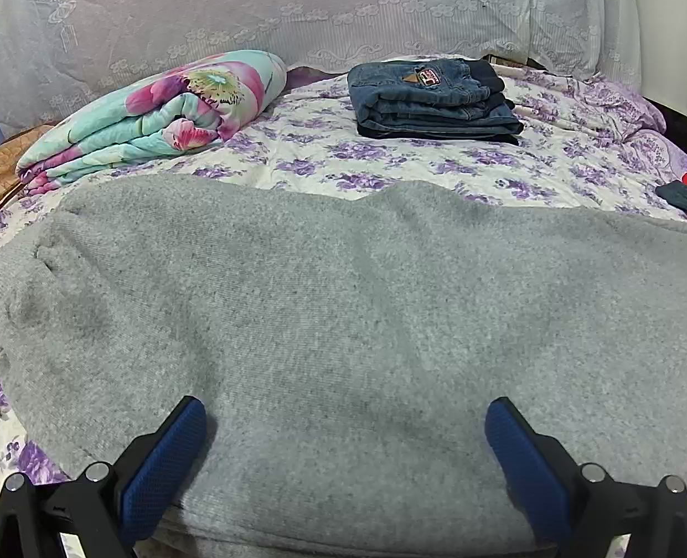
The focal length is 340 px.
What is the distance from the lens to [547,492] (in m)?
0.060

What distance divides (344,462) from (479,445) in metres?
0.046

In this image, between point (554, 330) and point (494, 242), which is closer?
point (554, 330)

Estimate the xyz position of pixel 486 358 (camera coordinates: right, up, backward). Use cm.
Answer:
(5.6, -3.1, -12.3)

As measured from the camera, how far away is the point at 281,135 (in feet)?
1.378

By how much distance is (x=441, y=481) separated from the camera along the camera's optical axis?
0.287 ft

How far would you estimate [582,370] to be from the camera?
11.2cm

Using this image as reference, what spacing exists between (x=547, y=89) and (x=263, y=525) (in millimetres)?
881

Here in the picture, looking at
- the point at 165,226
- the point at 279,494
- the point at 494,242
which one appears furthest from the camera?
the point at 494,242

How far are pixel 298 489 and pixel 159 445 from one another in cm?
4.2

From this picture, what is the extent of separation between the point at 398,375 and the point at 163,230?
0.121 metres

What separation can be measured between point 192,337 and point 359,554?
0.097 metres

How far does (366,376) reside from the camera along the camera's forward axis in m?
0.118

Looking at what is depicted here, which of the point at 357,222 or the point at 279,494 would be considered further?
the point at 357,222

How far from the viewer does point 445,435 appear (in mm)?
102

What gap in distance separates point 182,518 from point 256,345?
7.0 centimetres

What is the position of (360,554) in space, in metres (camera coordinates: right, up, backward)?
(0.005, -0.077, -0.072)

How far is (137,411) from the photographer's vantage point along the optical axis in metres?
0.098

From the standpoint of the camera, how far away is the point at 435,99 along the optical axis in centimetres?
39.6

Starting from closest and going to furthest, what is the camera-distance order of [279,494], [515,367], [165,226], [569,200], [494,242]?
[279,494]
[515,367]
[165,226]
[494,242]
[569,200]

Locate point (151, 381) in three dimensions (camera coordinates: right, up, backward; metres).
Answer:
(-0.071, -0.036, -0.108)

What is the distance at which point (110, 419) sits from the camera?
92mm

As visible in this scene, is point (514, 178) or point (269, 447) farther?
point (514, 178)
